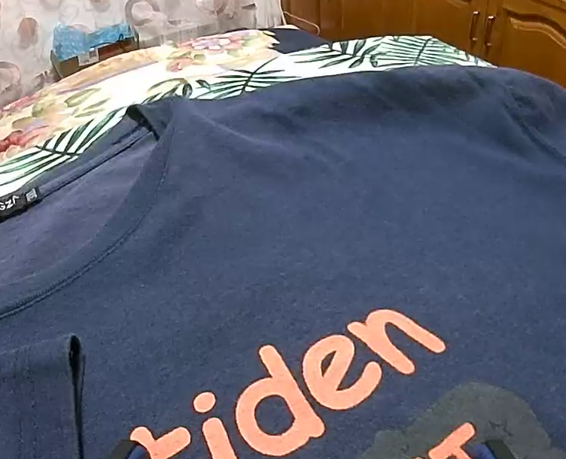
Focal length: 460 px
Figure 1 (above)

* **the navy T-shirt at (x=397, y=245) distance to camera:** 16cm
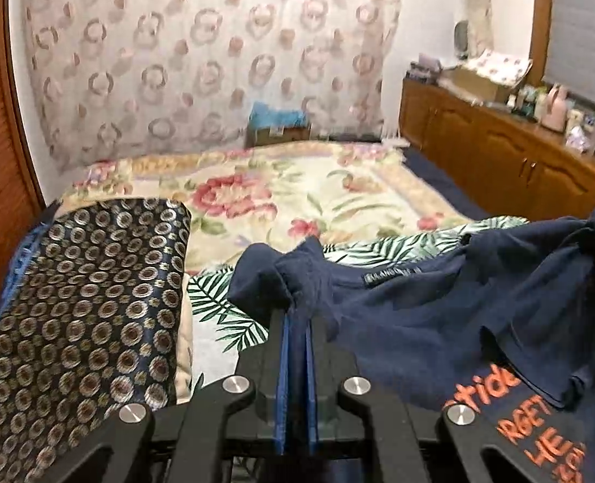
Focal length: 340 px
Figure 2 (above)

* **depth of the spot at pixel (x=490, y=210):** 151cm
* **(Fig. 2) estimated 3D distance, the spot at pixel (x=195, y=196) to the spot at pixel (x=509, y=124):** 139cm
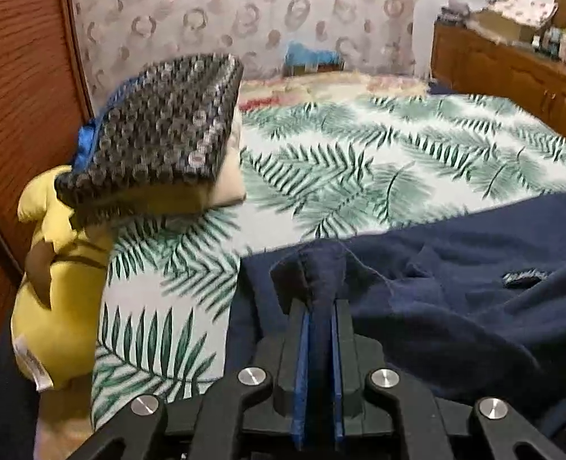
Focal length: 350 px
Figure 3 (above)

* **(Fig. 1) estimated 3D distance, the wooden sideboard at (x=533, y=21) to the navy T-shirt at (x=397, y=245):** 122cm
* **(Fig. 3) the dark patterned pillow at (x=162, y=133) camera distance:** 34cm
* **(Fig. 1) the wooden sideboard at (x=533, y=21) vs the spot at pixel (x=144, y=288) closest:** The spot at pixel (x=144, y=288)
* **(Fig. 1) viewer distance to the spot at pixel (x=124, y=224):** 18cm
